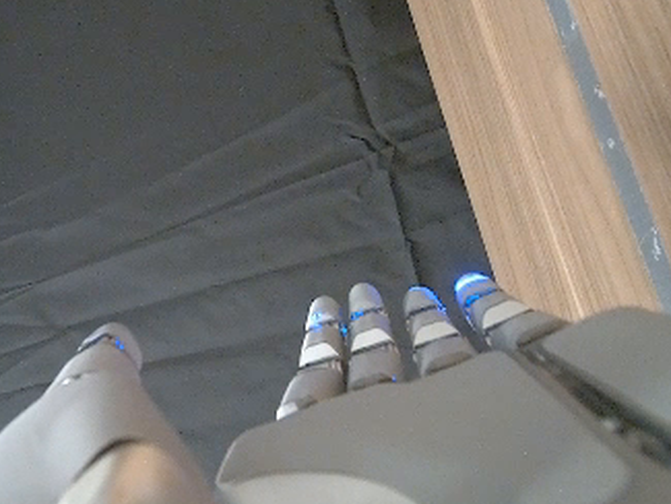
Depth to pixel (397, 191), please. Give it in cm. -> 62.1 centimetres.
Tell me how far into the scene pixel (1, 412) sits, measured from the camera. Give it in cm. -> 67.9 centimetres.
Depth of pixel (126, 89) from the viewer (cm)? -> 75.0 centimetres.
